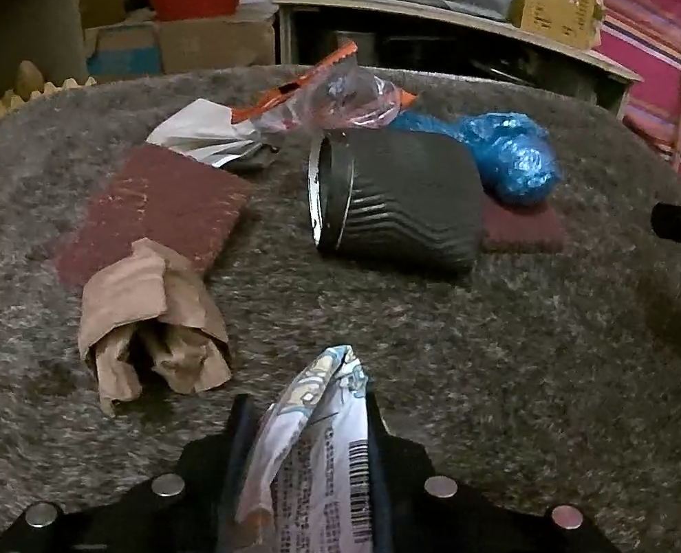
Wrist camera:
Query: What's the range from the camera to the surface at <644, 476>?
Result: Close to 12.3 cm.
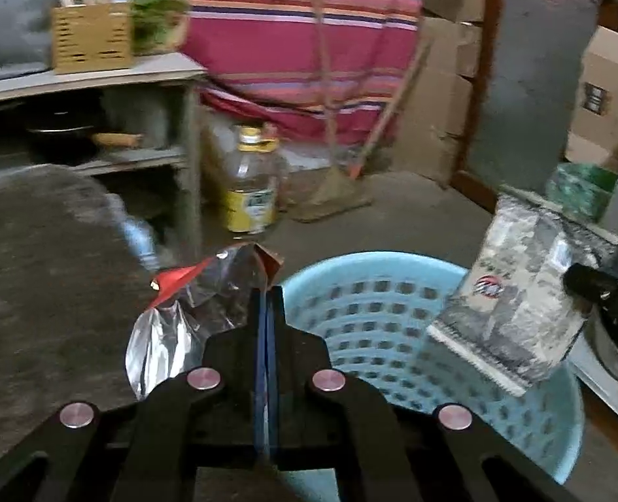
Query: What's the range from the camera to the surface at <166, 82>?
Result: Close to 66.7 cm.
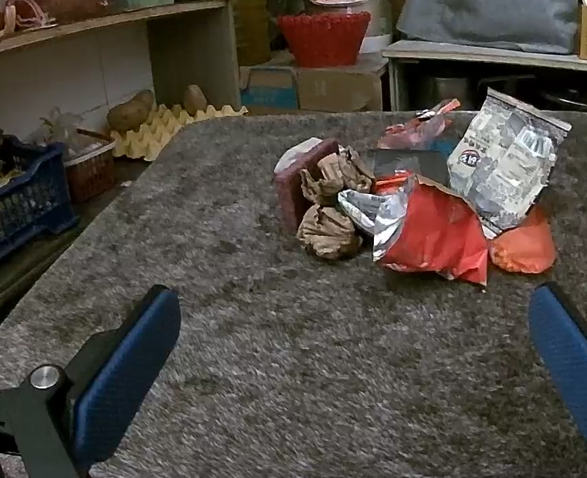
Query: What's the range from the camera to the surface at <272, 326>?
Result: Close to 27.5 cm.
